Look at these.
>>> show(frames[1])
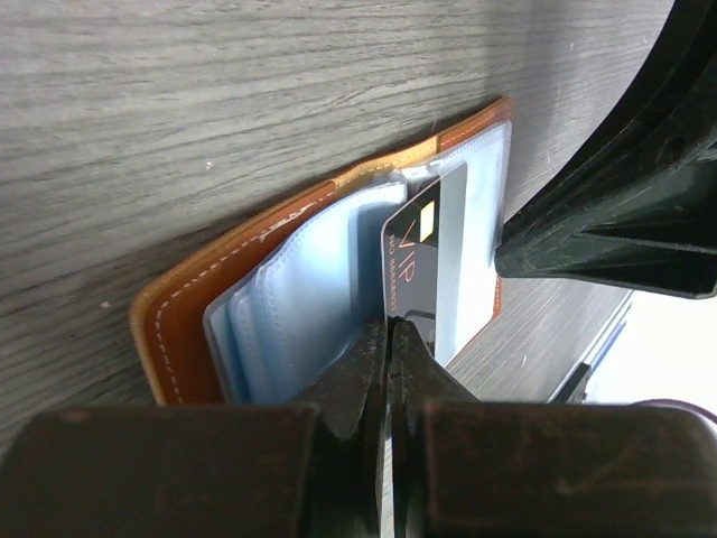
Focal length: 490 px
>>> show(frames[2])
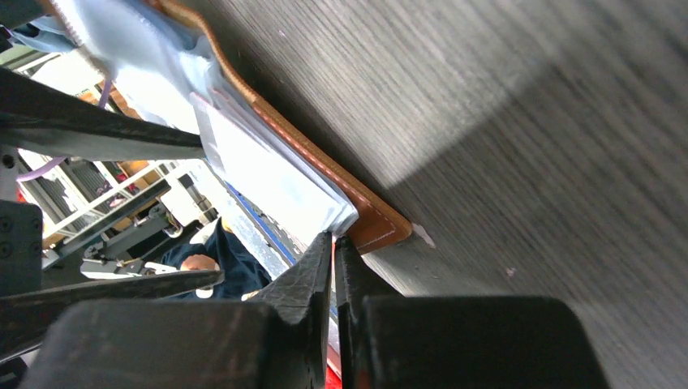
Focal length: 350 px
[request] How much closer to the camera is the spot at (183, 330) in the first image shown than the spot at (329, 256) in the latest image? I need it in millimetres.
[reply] 23 mm
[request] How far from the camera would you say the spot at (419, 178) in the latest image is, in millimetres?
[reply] 79 mm
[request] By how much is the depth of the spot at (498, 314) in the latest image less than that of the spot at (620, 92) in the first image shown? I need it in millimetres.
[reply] 263 mm
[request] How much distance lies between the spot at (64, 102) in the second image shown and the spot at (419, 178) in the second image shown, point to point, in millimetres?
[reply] 121 mm
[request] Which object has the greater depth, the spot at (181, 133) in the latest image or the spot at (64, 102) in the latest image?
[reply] The spot at (181, 133) in the latest image
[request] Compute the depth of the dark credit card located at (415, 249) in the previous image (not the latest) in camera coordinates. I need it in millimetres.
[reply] 146 mm
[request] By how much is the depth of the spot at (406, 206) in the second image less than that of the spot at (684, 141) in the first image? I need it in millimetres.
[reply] 39 mm
